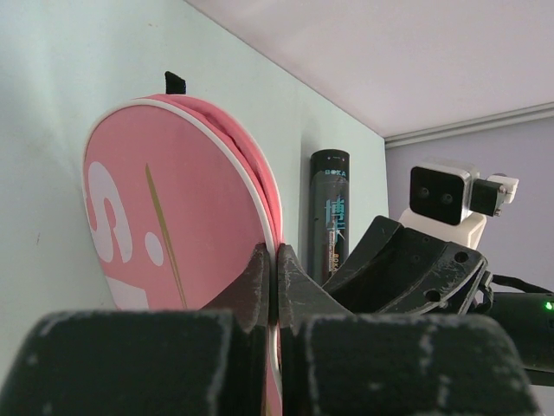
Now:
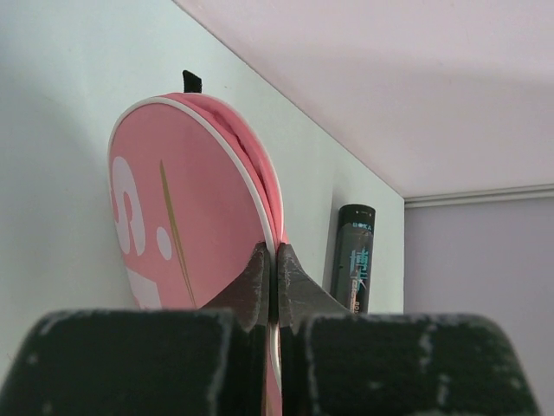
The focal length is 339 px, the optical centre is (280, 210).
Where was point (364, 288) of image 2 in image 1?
[343, 238]
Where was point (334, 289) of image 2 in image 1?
[311, 244]
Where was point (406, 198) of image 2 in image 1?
[386, 138]
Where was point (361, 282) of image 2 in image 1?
[338, 232]
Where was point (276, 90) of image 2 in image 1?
[220, 25]
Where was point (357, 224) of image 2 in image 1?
[329, 172]
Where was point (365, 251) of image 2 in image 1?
[341, 200]
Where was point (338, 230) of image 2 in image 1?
[310, 179]
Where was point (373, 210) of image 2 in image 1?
[347, 154]
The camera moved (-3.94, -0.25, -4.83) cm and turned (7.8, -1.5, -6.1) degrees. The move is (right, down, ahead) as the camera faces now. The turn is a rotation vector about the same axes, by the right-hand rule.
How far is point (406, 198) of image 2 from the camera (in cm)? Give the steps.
Match in image 1: (386, 138)
Lens distortion: small
Corrected for the turn = (386, 138) rotated by (-7.8, 1.5, 6.1) degrees = (398, 197)
Shift in x = 398 − 406 = -8 px, too small to triangulate
Depth by eye ≈ 102.8 cm
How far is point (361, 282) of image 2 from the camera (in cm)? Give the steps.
Match in image 1: (338, 232)
Lens distortion: small
Corrected for the turn = (338, 232) rotated by (-7.8, 1.5, 6.1) degrees = (343, 286)
Shift in x = 343 − 361 = -18 px
Pixels from centre = 343 − 280 = 63 px
Depth = (focal length × move right − pixels from centre × move ahead) / shift = (339 × (-3.94) − 63 × (-4.83)) / (-18) = (-1335.66 − (-304.29)) / (-18) = -1031.37 / (-18) = 57.3 cm
